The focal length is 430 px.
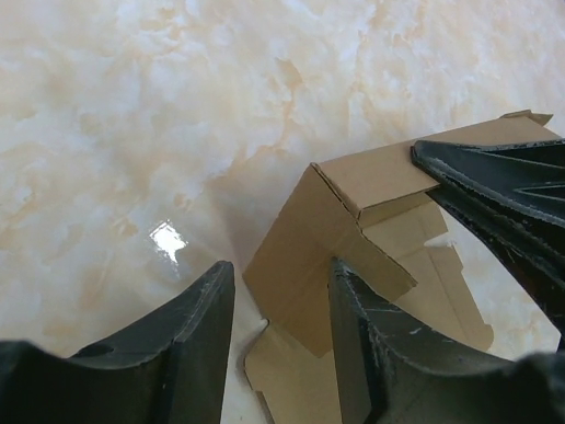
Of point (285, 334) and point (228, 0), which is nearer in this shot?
point (285, 334)

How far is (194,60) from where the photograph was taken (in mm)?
221

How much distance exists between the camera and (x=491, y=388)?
1.50 inches

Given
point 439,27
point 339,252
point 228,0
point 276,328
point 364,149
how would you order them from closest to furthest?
point 339,252
point 276,328
point 228,0
point 364,149
point 439,27

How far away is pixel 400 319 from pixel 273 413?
125 millimetres

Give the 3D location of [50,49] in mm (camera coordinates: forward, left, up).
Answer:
(185, 102, 71)

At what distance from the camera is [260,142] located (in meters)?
0.23

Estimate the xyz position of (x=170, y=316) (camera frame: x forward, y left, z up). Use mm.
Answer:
(93, 25, -23)

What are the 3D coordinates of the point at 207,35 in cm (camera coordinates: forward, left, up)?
(23.0, 4.0, 9.5)

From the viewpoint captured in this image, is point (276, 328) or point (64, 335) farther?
point (276, 328)

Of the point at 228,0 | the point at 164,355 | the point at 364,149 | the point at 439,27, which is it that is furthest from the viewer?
the point at 439,27

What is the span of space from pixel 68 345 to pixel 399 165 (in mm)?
142

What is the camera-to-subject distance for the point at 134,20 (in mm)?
209

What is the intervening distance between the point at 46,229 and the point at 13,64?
72 millimetres

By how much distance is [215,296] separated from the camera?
0.350 ft

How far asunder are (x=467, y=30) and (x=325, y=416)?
13.30 inches

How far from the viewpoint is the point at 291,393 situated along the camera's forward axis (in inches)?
7.80

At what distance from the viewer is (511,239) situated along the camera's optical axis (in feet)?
0.49

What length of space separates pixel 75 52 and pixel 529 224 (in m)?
0.20

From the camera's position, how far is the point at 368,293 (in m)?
0.11

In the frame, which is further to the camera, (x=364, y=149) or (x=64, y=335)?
(x=364, y=149)

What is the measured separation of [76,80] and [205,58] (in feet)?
0.22

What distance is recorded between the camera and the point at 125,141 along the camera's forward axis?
7.52 inches
